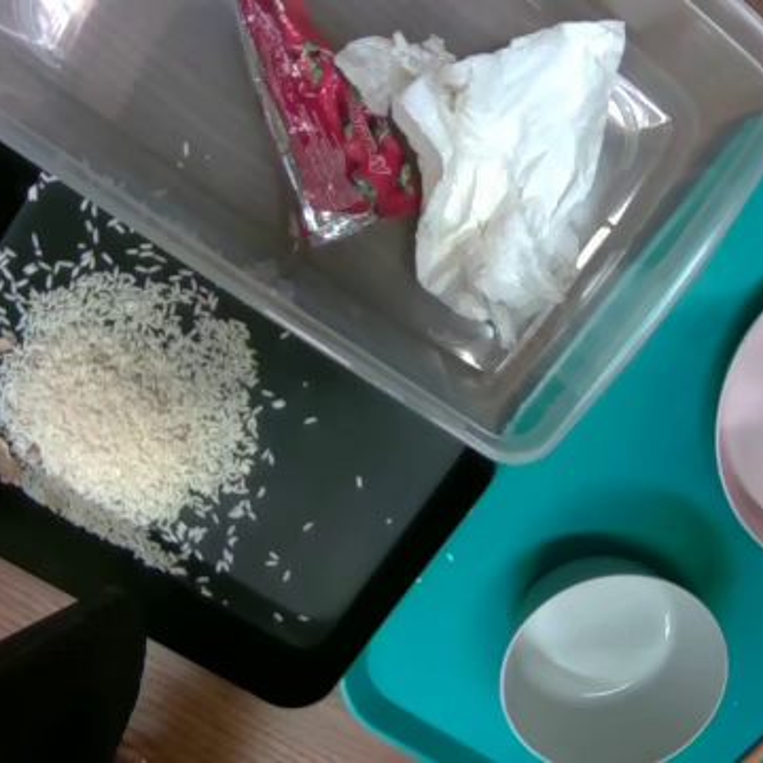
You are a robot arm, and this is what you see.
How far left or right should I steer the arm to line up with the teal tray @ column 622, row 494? right 8.2 centimetres
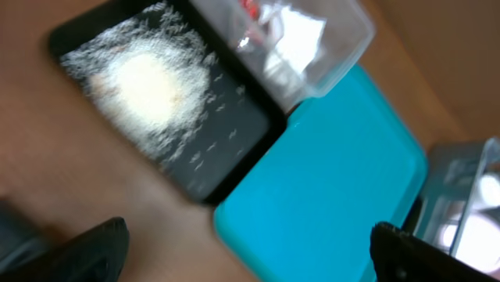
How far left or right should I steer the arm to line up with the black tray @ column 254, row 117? right 0.5 centimetres
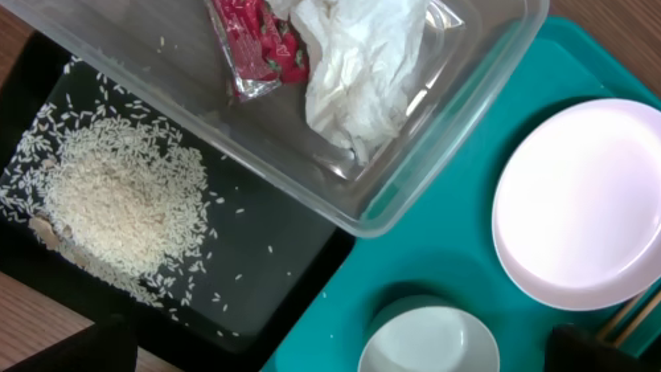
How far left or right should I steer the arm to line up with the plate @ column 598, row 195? right 22.9 centimetres
